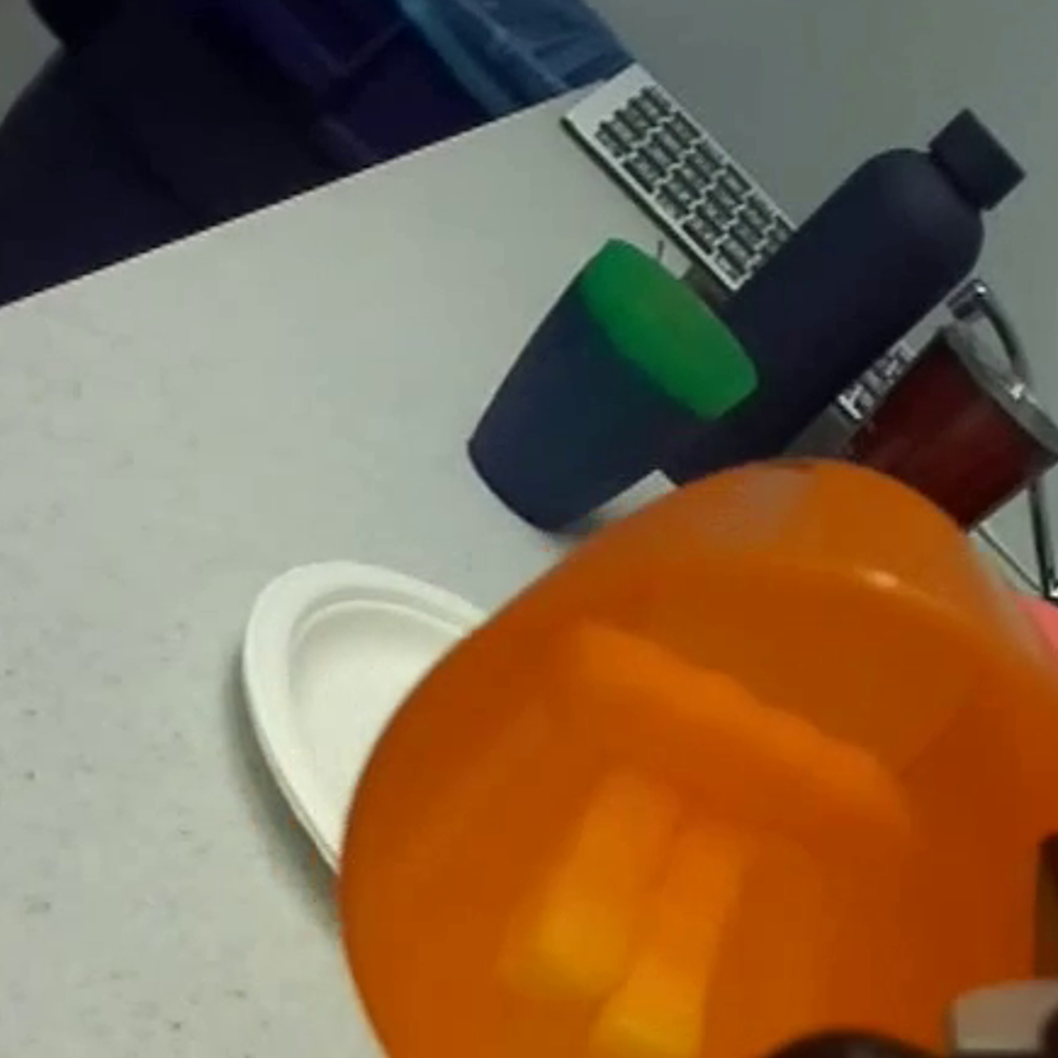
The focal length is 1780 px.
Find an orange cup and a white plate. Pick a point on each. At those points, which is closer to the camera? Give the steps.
Orange cup: pixel (735, 767), depth ≈ 17.7 cm
White plate: pixel (356, 626), depth ≈ 51.3 cm
Comparison: 17.7 < 51.3
Closer: orange cup
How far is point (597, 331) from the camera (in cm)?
66.3
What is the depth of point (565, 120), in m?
1.211
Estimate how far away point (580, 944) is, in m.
0.181
